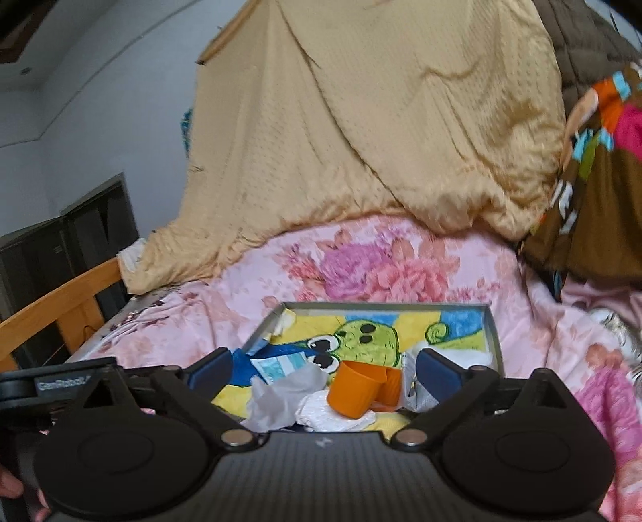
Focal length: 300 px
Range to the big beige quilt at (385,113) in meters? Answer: 0.735 m from the camera.
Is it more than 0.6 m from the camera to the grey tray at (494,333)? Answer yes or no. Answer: No.
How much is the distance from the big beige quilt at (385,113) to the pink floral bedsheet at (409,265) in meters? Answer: About 0.490 m apart.
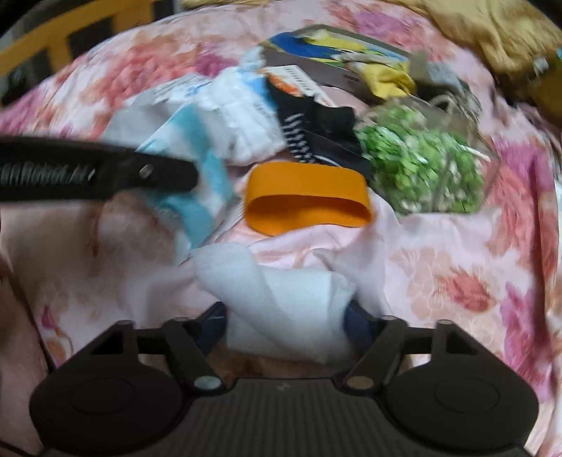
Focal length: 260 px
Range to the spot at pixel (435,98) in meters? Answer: 0.252 m from the camera.
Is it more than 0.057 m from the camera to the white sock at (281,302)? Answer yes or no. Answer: Yes.
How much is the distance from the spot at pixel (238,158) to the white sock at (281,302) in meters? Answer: About 0.133 m apart.
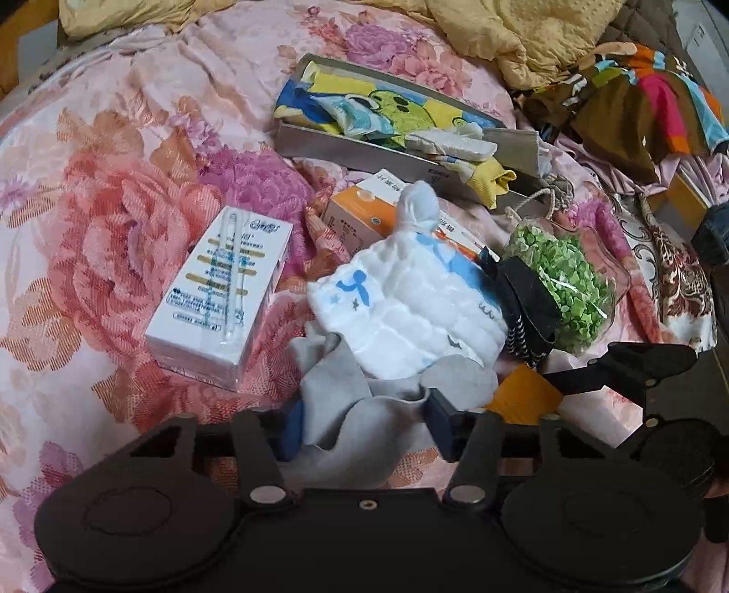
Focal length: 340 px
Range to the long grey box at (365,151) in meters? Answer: 0.302 m from the camera.
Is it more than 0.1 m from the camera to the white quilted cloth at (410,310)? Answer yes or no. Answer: Yes.
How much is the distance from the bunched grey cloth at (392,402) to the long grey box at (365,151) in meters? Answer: About 0.256 m apart.
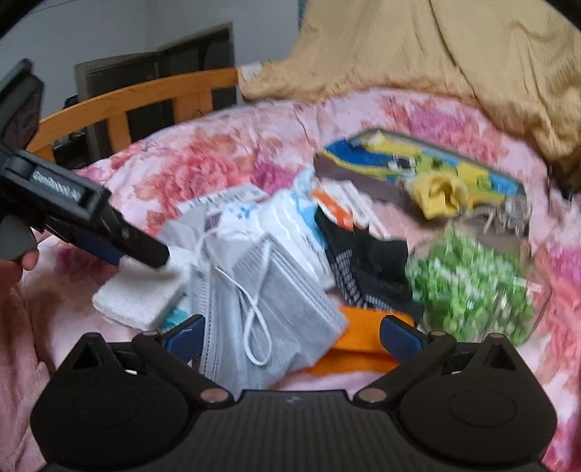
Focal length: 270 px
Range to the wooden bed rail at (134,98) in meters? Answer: 0.456 m from the camera.
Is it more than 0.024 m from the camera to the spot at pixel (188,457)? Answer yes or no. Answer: Yes.
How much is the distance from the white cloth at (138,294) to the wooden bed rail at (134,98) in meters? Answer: About 0.534 m apart.
